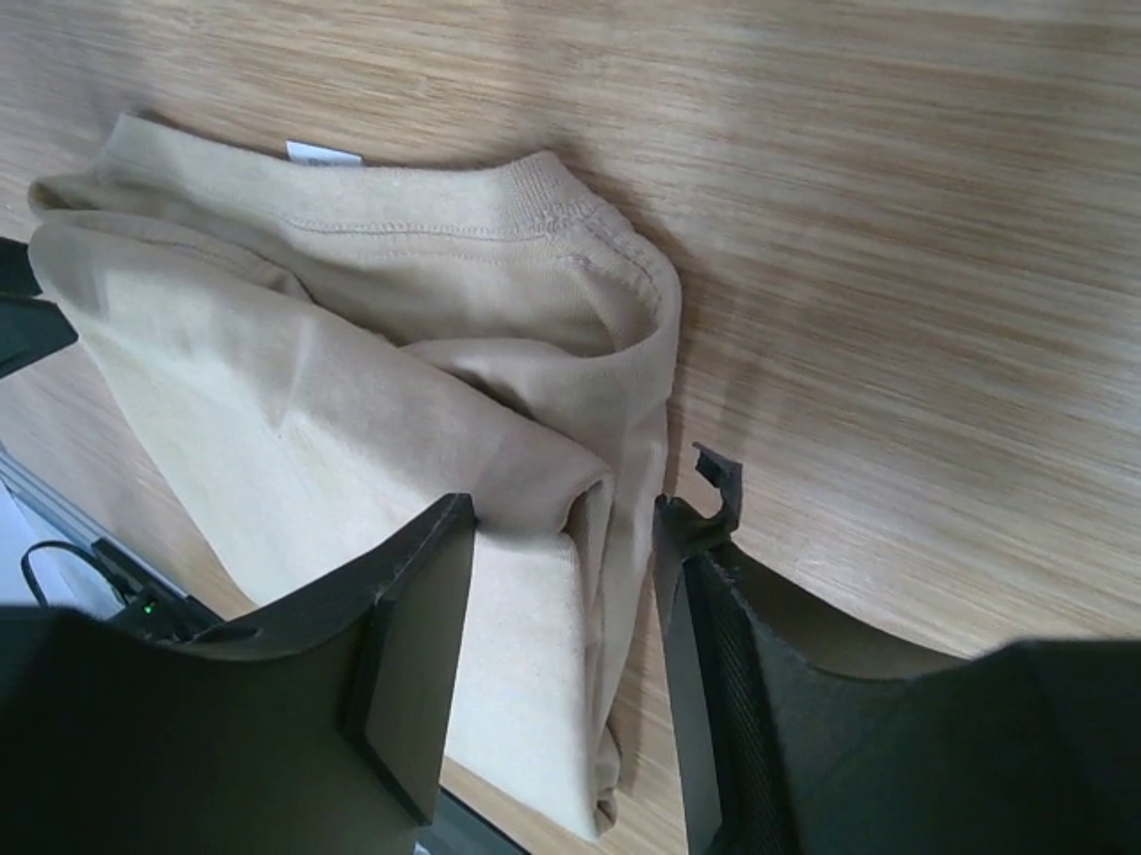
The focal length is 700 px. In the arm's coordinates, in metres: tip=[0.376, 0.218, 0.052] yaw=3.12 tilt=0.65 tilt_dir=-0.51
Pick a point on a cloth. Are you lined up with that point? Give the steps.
Cloth: pixel (330, 348)
Spot straight below the gripper: (565, 505)
Error right in the image: about -0.078 m
Error up in the image: about 0.013 m
Image right, in the arm's axes = (cos(yaw), sin(yaw)) = (cos(3.12), sin(3.12)) = (-1.000, 0.022)
Image up, in the arm's axes = (-sin(yaw), cos(yaw)) = (-0.022, -1.000)
Move = error right * image right + error up * image up = -0.078 * (-1.000, 0.022) + 0.013 * (-0.022, -1.000) = (0.078, -0.015) m
Goal = tip + move = (0.376, 0.218) + (0.078, -0.015) = (0.454, 0.203) m
Length of the move = sqrt(0.078^2 + (-0.015)^2) = 0.079 m
Lined up (within 0.02 m)? 0.079 >= 0.02, so no
